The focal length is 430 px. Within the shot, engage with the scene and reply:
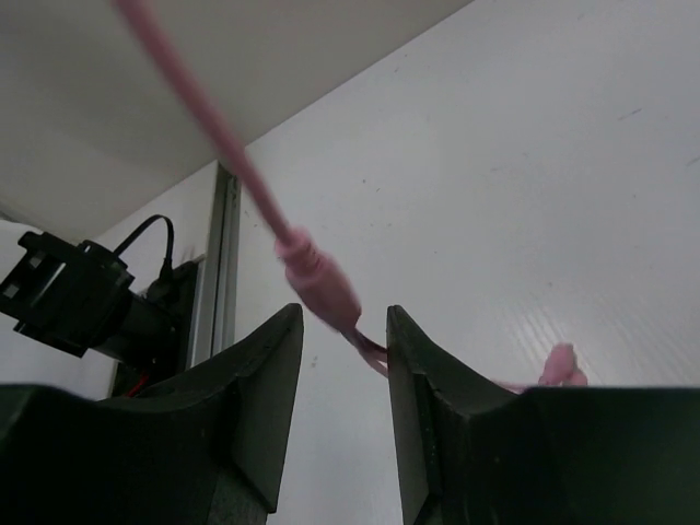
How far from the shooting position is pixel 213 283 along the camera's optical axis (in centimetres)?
47.5

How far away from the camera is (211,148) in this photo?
2.029ft

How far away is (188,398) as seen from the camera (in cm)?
6.8

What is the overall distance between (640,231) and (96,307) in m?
0.408

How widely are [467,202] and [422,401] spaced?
30.0 cm

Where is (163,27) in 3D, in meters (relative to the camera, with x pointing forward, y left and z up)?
(0.496, 0.229, 0.270)

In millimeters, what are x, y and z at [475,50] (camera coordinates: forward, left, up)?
(470, -127, 230)

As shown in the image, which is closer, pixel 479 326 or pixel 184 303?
pixel 479 326

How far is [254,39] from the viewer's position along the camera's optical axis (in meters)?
0.527

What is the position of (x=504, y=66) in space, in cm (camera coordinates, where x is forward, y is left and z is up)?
(42.9, -14.6, 19.4)

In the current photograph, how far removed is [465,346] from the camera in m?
0.283

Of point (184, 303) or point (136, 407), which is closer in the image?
point (136, 407)

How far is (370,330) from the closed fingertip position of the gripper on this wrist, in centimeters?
18.3

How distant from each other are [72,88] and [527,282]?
1.885 ft

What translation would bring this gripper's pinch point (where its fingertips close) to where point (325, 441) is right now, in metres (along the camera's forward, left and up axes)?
(0.145, 0.018, -0.106)

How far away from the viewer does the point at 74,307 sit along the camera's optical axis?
0.341 metres

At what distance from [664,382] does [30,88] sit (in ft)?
2.262

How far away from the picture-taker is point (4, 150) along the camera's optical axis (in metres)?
0.568

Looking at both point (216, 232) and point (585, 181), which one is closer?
point (585, 181)

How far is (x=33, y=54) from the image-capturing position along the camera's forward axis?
0.492 metres

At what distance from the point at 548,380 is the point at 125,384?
0.399 metres

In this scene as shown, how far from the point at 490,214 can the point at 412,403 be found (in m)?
0.277

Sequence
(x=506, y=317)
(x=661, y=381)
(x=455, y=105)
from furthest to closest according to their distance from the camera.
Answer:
(x=455, y=105) > (x=506, y=317) > (x=661, y=381)

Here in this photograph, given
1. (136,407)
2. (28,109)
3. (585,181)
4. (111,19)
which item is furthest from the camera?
(28,109)

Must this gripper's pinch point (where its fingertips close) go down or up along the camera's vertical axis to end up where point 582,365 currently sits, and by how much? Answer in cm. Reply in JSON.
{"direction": "down", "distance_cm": 4.1}

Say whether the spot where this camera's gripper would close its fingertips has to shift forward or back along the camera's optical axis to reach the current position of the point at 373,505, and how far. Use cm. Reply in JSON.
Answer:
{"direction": "forward", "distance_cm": 10.4}

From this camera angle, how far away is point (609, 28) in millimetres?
385
